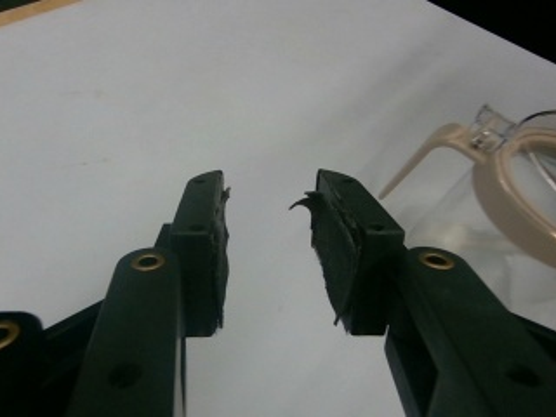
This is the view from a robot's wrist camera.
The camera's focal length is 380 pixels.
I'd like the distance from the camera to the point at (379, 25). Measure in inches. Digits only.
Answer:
17.4
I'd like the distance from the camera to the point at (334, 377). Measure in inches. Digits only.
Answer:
8.2
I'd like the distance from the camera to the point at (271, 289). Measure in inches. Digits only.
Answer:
9.0
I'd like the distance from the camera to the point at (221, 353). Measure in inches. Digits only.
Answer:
7.9
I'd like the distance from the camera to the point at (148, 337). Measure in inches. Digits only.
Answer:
2.2
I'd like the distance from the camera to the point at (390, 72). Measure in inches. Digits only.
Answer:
15.4
